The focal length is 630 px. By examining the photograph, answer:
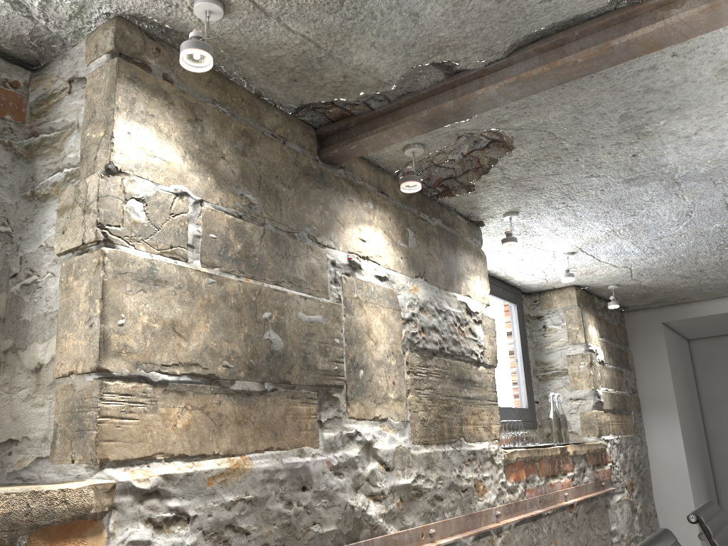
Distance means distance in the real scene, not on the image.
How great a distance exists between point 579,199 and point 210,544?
2171 millimetres

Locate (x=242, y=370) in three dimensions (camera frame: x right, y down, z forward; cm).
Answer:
(-31, 25, 161)

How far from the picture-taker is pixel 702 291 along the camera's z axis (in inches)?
193

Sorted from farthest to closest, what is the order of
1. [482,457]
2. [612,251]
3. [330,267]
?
[612,251] > [482,457] > [330,267]

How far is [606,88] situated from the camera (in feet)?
6.43

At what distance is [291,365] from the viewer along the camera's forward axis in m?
1.77

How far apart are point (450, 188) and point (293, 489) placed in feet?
4.90

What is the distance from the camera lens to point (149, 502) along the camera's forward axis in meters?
1.32

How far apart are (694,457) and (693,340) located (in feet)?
4.78

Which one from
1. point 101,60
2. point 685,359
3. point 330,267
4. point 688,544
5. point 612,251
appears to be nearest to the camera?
point 101,60

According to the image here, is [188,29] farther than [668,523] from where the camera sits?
No

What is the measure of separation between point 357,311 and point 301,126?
634 millimetres

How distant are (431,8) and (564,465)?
2715 mm

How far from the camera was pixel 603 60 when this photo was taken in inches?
65.1

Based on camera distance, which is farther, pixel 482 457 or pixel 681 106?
pixel 482 457

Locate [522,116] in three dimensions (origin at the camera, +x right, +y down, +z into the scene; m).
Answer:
(0.53, -0.52, 2.10)

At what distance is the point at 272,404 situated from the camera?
169 centimetres

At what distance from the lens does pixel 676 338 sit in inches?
230

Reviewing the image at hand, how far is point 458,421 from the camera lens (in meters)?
2.55

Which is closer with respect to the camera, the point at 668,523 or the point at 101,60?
the point at 101,60

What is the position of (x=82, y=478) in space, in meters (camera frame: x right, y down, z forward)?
(-0.56, 0.41, 1.25)

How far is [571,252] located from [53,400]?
2.99m

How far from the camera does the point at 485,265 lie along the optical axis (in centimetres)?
311
